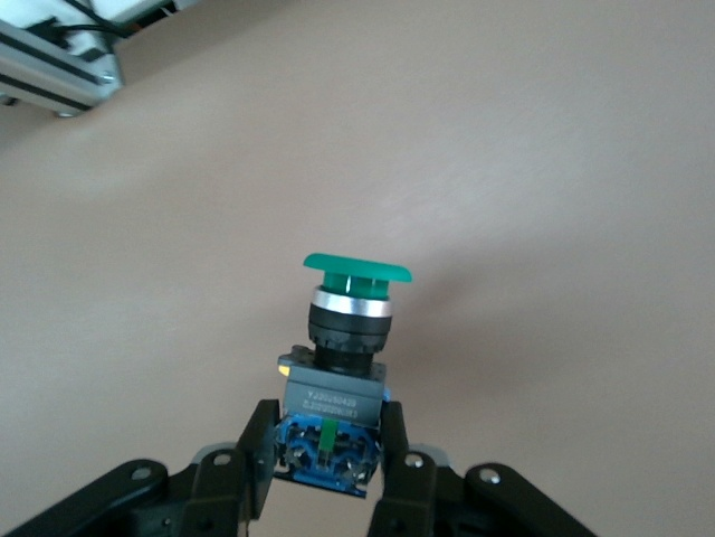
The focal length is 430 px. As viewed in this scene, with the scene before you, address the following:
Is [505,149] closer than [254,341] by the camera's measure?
Yes

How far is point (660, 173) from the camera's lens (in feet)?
1.097

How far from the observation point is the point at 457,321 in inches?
14.61

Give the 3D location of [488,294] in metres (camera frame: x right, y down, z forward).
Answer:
(0.108, 0.021, 0.365)

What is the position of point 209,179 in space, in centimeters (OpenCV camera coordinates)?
(-14.1, -8.4, 40.1)

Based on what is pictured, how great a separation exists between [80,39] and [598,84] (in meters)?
0.470

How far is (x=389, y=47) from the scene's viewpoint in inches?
14.33

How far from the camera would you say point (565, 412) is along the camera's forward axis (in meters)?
0.360

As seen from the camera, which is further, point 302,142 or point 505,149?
point 302,142

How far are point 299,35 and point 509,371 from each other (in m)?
0.343

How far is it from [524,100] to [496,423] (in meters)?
0.271

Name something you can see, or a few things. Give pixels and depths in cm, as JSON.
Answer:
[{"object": "green cap", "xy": [355, 265], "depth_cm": 14.4}]

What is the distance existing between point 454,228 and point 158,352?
308mm

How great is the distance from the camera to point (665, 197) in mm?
335

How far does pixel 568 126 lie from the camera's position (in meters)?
0.344

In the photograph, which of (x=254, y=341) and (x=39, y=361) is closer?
(x=254, y=341)

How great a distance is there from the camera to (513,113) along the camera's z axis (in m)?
0.350

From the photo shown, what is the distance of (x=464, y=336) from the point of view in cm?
37.1
